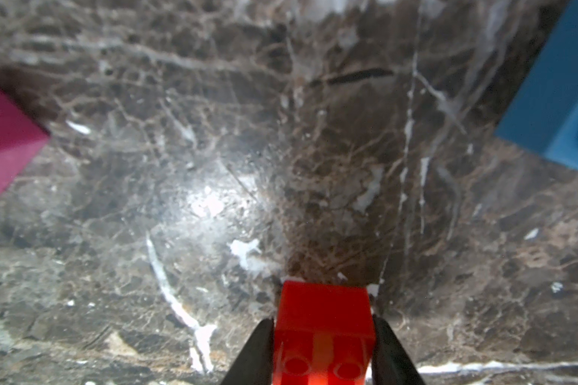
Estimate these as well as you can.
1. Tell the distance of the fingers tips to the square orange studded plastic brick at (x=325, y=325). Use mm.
I'd put it at 16 mm.
